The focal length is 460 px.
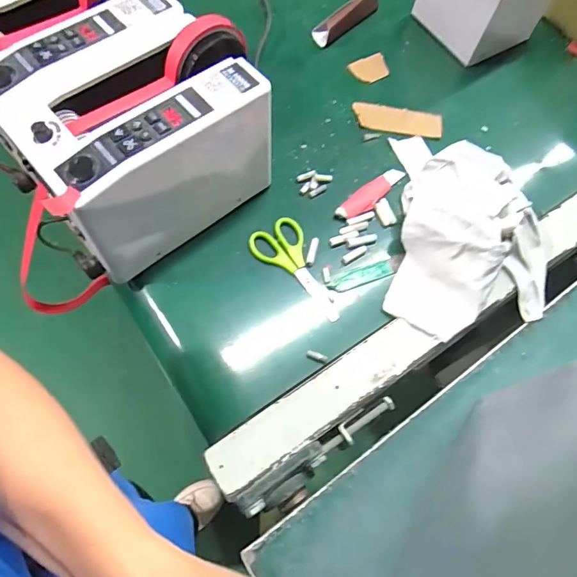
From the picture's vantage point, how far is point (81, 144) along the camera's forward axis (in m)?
0.382

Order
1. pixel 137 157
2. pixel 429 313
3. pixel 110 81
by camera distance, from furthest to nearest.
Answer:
pixel 429 313 > pixel 110 81 > pixel 137 157

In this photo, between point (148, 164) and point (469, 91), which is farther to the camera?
point (469, 91)

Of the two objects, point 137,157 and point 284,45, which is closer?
point 137,157

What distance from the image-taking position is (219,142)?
1.400ft

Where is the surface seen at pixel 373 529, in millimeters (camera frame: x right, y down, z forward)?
(76, 215, 409)

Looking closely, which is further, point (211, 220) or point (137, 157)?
point (211, 220)

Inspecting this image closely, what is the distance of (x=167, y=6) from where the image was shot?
45.0 centimetres

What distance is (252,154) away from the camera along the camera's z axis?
47.7 centimetres

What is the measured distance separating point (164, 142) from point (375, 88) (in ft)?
1.165

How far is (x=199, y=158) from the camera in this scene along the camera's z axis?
42.5cm

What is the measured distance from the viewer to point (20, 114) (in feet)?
1.272

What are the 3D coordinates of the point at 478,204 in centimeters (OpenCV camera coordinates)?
(19.3, -8.5, 46.4)

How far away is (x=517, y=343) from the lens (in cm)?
49.3

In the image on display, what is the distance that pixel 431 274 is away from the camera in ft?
1.606

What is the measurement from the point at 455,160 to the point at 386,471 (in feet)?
1.063

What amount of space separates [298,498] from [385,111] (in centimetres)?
47.9

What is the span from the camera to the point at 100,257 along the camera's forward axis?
1.447 ft

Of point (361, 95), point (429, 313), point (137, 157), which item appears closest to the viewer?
point (137, 157)

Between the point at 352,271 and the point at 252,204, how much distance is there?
144 millimetres

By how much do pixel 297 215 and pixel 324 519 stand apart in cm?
32.1

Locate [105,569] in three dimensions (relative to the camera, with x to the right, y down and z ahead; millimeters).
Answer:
(-75, 116, 188)

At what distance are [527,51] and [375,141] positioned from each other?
11.86 inches
